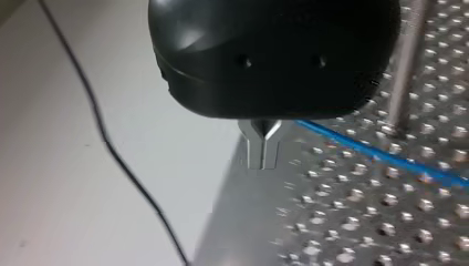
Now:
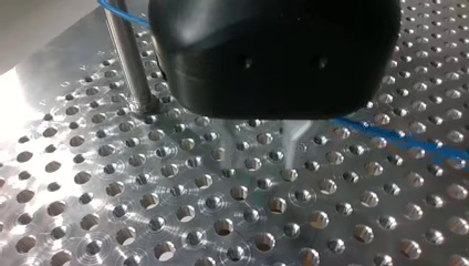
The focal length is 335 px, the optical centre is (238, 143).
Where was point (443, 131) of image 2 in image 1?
out of view
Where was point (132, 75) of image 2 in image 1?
[400, 106]
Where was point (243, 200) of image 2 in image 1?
out of view
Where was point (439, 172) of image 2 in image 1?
out of view
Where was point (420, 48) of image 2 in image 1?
out of view
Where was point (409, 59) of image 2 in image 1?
out of view
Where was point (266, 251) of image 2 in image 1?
out of view
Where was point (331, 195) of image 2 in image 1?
out of view
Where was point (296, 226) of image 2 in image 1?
out of view
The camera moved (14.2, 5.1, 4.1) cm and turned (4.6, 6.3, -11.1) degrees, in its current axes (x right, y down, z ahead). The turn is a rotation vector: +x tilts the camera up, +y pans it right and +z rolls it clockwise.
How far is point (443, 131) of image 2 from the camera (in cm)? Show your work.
Same point in image 1: out of view, so can't triangulate
Depth ≈ 19.5 cm
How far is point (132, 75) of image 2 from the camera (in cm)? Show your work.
Same point in image 1: (400, 106)
Lens distortion: small
Without the rotation = (400, 106) rotated by (-4.6, -6.3, 11.1) degrees = (358, 161)
Shift in x = 358 - 132 = 226 px
Pixels from centre = 358 - 238 = 120 px
Depth = (focal length · move right - pixels from centre · move ahead) / shift = (335 · 14.2 - 120 · 4.1) / 226 = (4757 - 492) / 226 = 4265 / 226 = 18.9 cm
